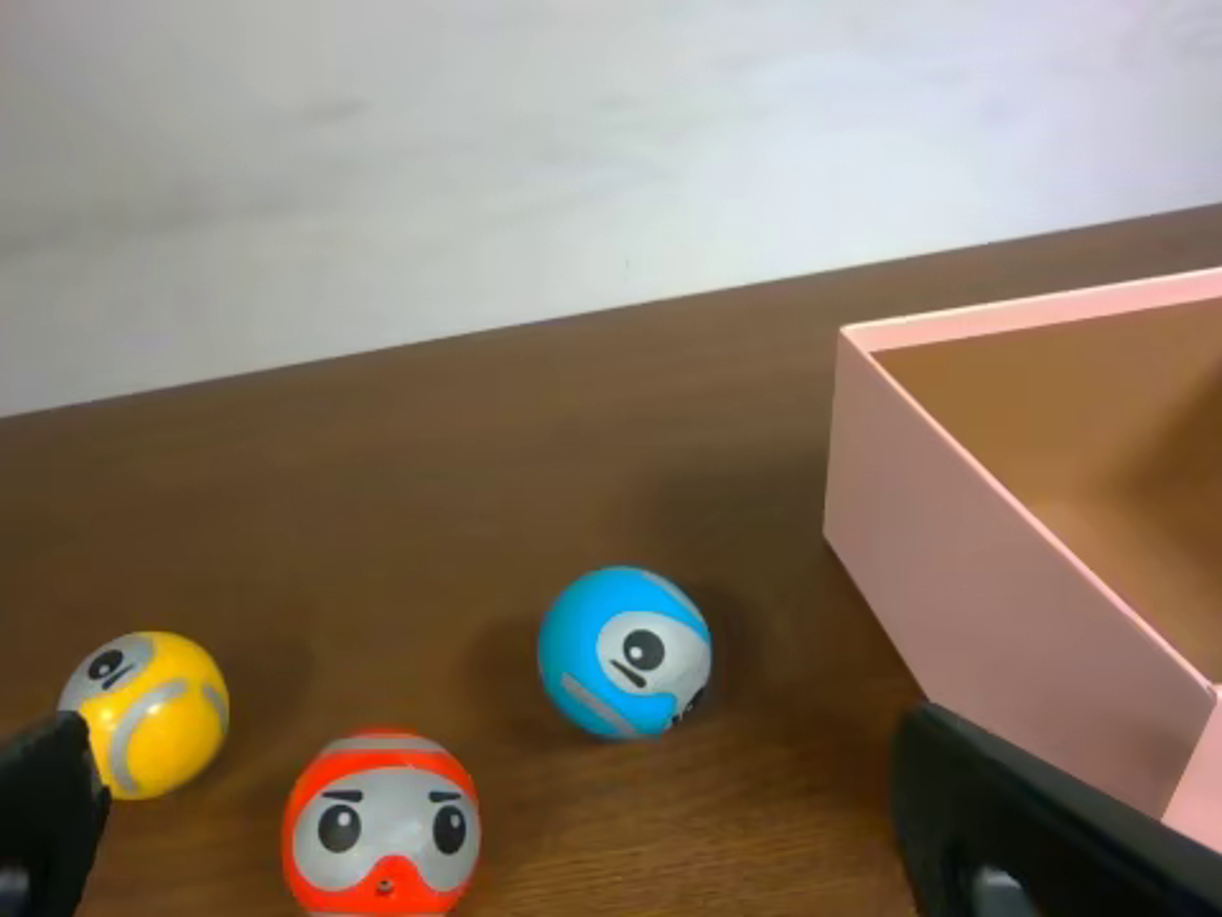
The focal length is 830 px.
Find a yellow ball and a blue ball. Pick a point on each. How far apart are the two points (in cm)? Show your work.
Yellow ball: pixel (146, 689), depth ≈ 27.7 cm
Blue ball: pixel (627, 648), depth ≈ 26.3 cm
Offset in the image plane ≈ 16.0 cm
Depth offset = 27.7 - 26.3 = 1.4 cm
Straight-line distance = √(offset in the image plane² + depth offset²) = √(16.0² + 1.4²) = 16.1 cm
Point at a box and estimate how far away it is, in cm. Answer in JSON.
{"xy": [1073, 459], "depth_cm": 35.3}
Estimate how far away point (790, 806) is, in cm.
26.5
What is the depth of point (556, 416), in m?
0.495
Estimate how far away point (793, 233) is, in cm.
59.8
